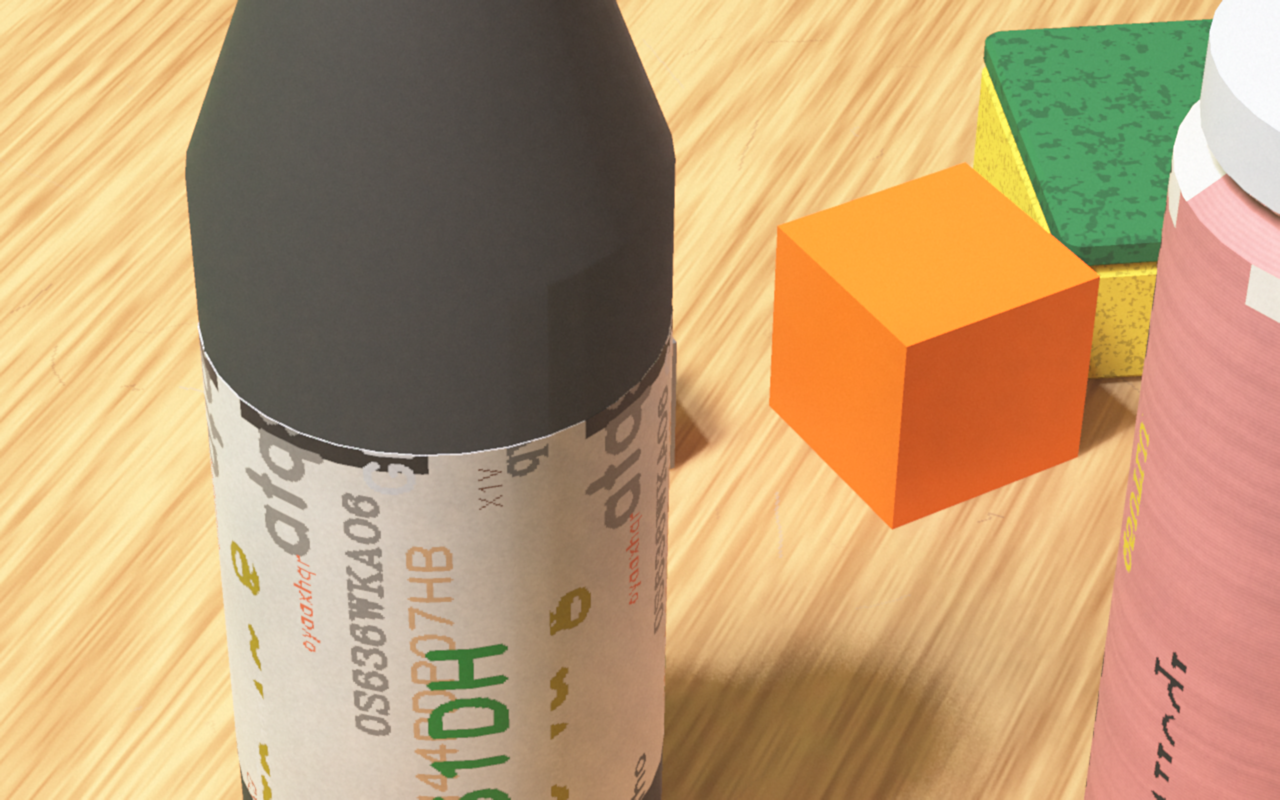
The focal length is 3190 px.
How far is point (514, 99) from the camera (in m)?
0.36
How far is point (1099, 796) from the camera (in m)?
0.47
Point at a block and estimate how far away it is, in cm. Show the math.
Location: (930, 342)
Edge pixels: (883, 190), (986, 492)
Apparent size = √((986 - 883)² + (492 - 190)²) = 319 px
Physical size ≈ 5.6 cm
Depth = focal length · physical size / apparent size = 3190 · 5.6 / 319 = 56.0 cm
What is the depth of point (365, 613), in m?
0.40
